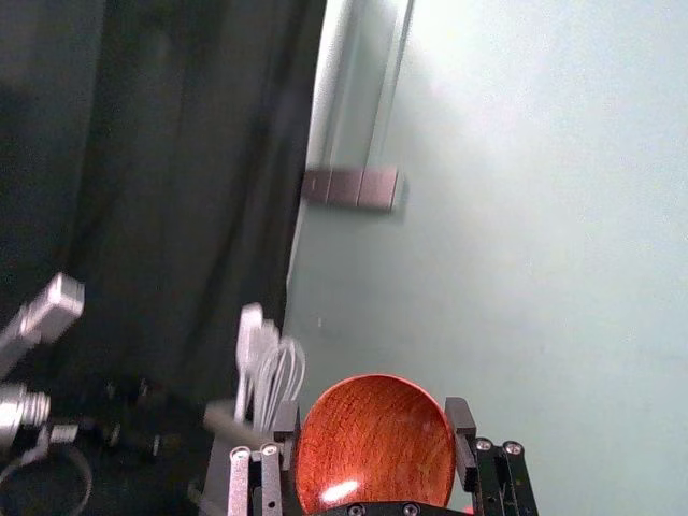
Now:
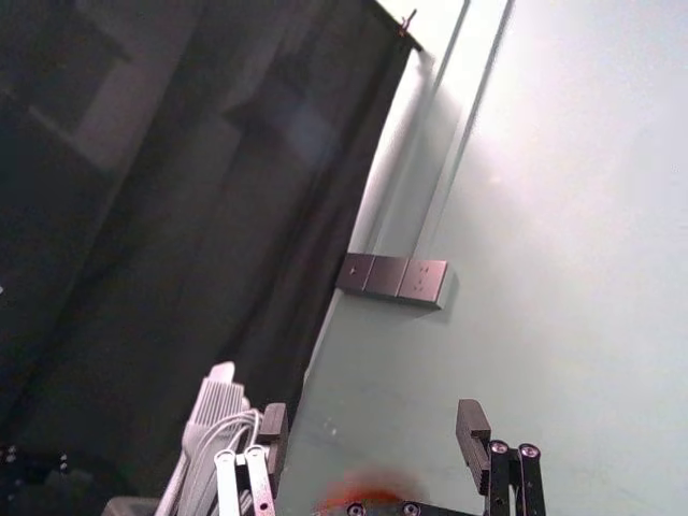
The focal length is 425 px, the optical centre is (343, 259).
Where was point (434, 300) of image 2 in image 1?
[389, 206]
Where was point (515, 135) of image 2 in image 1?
[450, 38]
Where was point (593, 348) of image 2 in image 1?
[518, 233]
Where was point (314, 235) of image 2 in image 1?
[273, 156]
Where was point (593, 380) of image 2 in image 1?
[518, 257]
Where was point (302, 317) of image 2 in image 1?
[276, 232]
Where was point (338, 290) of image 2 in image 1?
[303, 199]
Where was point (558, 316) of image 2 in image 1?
[491, 209]
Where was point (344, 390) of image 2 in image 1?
[322, 288]
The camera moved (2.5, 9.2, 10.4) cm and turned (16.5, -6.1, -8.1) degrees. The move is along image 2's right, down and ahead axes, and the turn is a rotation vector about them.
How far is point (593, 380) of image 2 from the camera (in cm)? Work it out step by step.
In image 1: (518, 257)
Lens distortion: small
With the camera's turn undone = (518, 257) rotated by (-16.5, 6.1, 8.1) degrees = (574, 417)
Parallax in y = 417 − 380 = 37 px
Pixels from centre = 417 − 259 = 158 px
Depth = (focal length × move down − pixels from centre × move ahead) ÷ parallax = (425 × 9.2 − 158 × 10.4) ÷ 37 = (3910 − 1643.2) ÷ 37 = 2266.8 ÷ 37 = 61.3 cm
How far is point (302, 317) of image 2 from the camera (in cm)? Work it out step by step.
In image 1: (276, 232)
Lens distortion: small
With the camera's turn undone = (276, 232) rotated by (-16.5, 6.1, 8.1) degrees = (317, 349)
Parallax in y = 349 − 317 = 32 px
Pixels from centre = 349 − 259 = 90 px
Depth = (focal length × move down − pixels from centre × move ahead) ÷ parallax = (425 × 9.2 − 90 × 10.4) ÷ 32 = (3910 − 936) ÷ 32 = 2974 ÷ 32 = 92.9 cm
